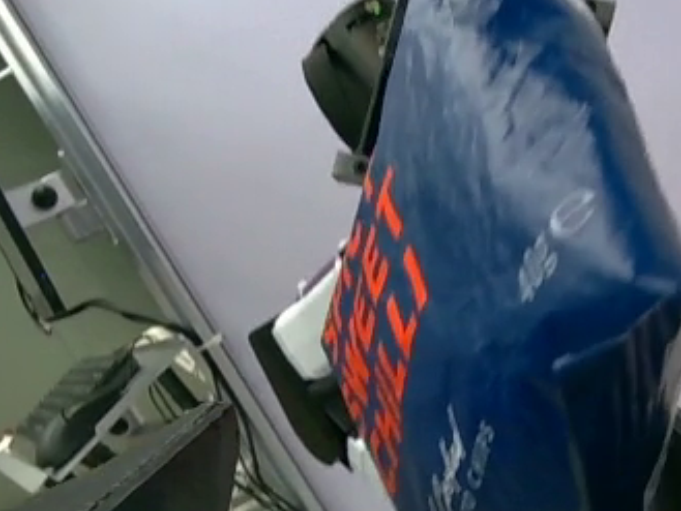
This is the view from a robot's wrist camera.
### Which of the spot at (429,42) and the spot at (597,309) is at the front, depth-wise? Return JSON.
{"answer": "spot at (597,309)"}

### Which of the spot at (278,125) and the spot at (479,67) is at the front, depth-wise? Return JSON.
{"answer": "spot at (479,67)"}

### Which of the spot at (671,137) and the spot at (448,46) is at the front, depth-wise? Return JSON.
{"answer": "spot at (448,46)"}

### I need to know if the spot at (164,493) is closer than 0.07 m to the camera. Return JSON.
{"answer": false}

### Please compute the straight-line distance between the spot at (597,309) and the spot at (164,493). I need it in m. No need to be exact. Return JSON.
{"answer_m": 0.06}

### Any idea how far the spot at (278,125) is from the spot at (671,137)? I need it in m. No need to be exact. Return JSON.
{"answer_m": 0.37}

